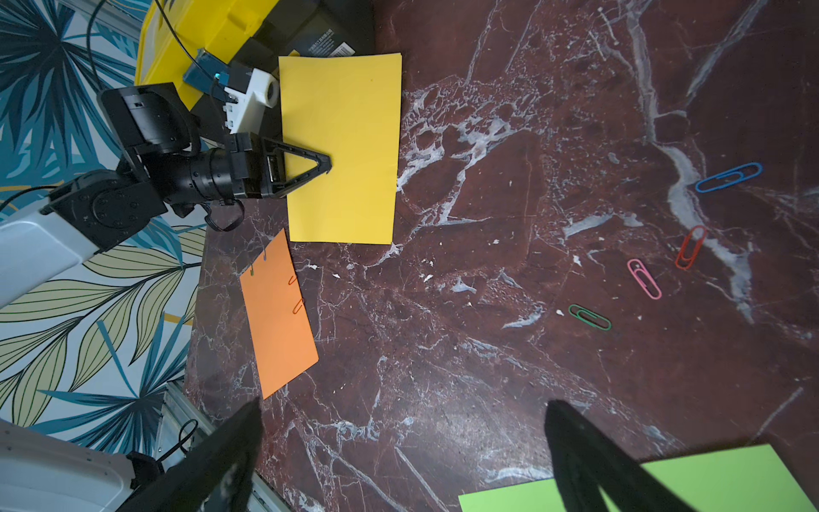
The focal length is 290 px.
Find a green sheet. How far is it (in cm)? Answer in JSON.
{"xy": [743, 481], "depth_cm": 16.4}
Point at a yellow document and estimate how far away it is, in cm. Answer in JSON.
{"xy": [342, 93], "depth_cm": 35.4}
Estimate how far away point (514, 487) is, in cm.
23.4
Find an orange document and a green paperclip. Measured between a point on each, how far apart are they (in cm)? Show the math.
Orange document: pixel (286, 350), depth ≈ 43.3 cm
Green paperclip: pixel (581, 310), depth ≈ 21.9 cm
Offset in the image plane ≈ 32.6 cm
Depth offset = 43.3 - 21.9 = 21.4 cm
Distance = √(offset in the image plane² + depth offset²) = √(32.6² + 21.4²) = 39.0 cm
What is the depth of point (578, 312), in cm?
21.9
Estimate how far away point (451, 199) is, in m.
0.297
